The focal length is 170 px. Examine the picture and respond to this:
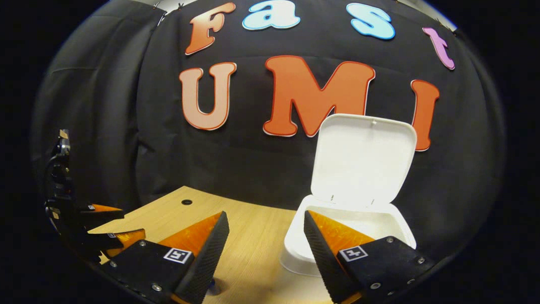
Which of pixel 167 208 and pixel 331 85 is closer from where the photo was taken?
pixel 331 85

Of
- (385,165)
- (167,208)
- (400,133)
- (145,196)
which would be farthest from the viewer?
(145,196)

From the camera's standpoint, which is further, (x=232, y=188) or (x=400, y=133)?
(x=232, y=188)

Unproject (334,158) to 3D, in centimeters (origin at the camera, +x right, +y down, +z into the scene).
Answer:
(11.7, 1.4, 27.3)

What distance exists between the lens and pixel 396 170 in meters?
0.224

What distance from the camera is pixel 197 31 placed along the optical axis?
0.464 m

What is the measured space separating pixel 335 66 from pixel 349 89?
0.305 ft

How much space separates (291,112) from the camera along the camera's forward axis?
1.620 ft

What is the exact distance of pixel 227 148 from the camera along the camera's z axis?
0.623 metres

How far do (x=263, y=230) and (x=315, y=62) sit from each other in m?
0.684

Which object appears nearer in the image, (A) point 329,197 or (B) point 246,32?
(A) point 329,197

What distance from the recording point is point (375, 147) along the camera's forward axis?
0.773 feet

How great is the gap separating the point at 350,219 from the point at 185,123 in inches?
28.89

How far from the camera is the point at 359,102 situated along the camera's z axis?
0.418m

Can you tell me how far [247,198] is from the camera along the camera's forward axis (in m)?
0.702

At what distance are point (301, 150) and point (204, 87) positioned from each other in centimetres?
46.4

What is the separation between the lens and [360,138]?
243 mm

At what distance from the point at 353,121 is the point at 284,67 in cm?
33.2

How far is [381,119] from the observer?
0.706ft

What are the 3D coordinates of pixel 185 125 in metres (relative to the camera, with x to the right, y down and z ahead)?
(-0.387, -0.134, 0.656)

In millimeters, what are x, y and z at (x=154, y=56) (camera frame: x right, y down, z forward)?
(-558, -524, 483)

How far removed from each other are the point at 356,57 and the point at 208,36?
1.900ft

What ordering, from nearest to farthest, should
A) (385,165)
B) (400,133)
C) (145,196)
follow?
(400,133) → (385,165) → (145,196)
